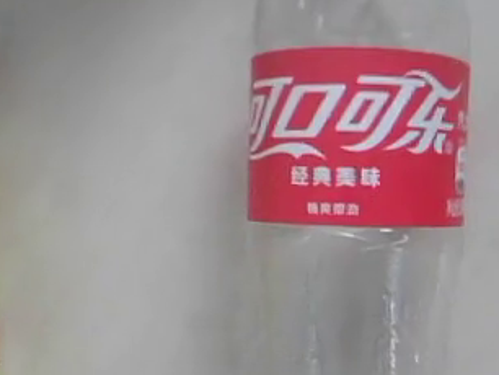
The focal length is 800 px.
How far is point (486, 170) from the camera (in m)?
0.264
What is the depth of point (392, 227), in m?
0.203
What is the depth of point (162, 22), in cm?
26.1
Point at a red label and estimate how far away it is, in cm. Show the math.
Position in the image: (359, 127)
Edge pixels: (250, 133), (465, 141)
Size in pixels = sqrt((465 - 250)**2 + (141 - 133)**2) = 215 px
Physical size ~ 5.8 cm
Depth = focal length * physical size / size in pixels = 800 * 5.8 / 215 = 21.6 cm
